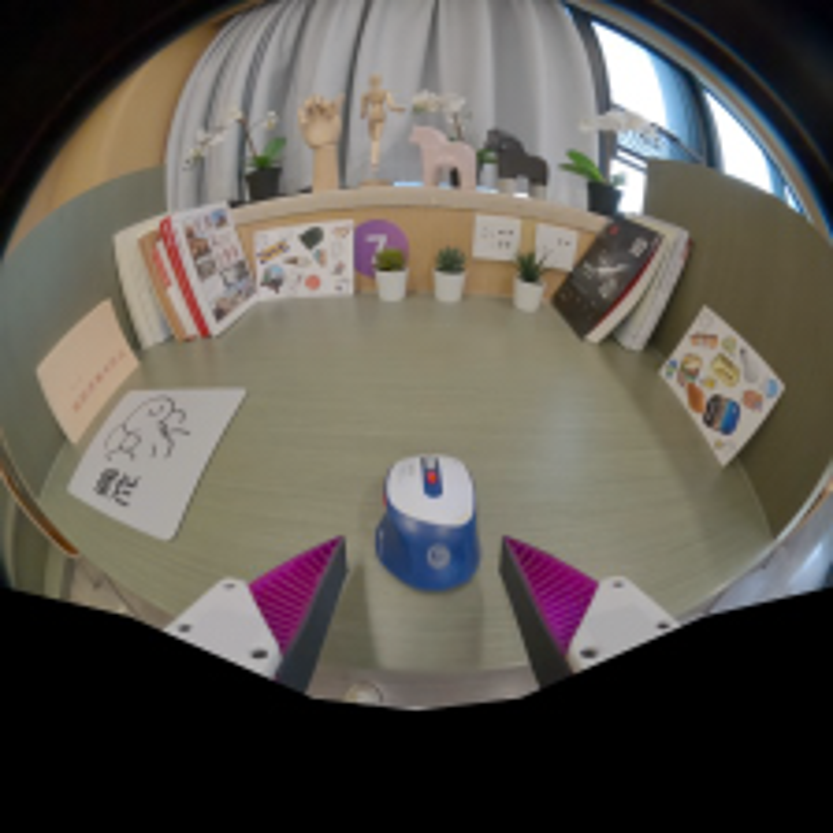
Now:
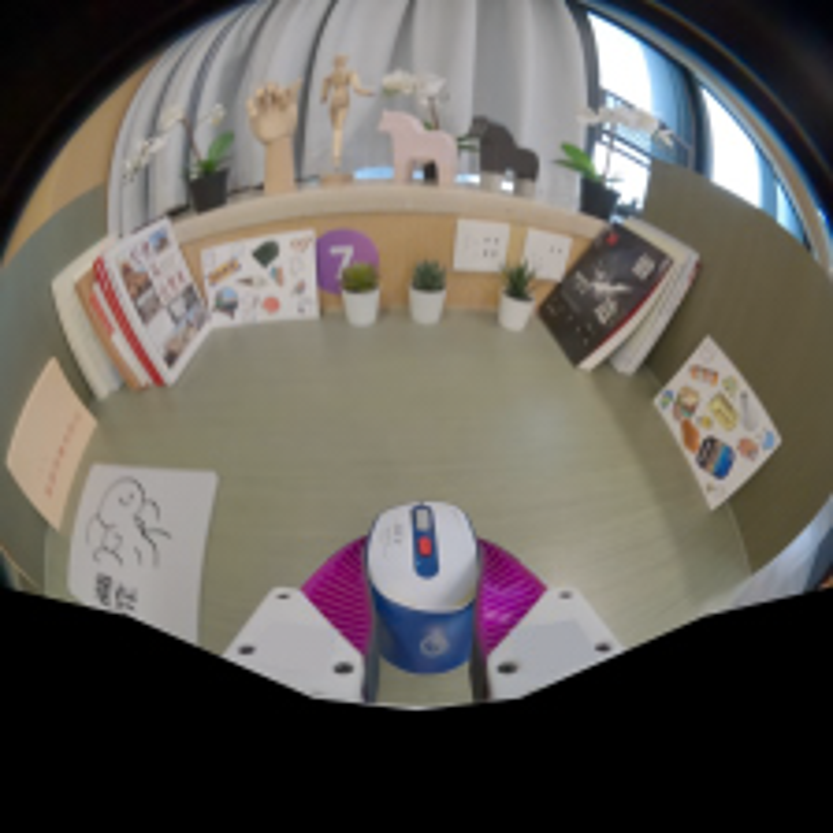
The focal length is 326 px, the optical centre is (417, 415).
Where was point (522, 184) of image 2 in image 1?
[534, 188]
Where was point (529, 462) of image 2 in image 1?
[529, 398]
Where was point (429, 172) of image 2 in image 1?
[453, 180]
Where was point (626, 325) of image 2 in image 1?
[626, 299]
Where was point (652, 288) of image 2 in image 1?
[647, 262]
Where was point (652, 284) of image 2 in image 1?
[646, 259]
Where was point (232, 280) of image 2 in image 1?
[280, 259]
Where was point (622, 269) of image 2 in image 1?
[622, 252]
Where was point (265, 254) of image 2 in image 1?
[311, 238]
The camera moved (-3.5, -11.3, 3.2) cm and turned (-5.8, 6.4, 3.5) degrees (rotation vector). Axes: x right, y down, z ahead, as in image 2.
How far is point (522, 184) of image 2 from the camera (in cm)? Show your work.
Match in image 1: (534, 188)
Lens distortion: too large to triangulate
Depth ≈ 47.1 cm
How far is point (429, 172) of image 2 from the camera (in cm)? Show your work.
Match in image 1: (453, 180)
Lens distortion: too large to triangulate
Depth ≈ 49.7 cm
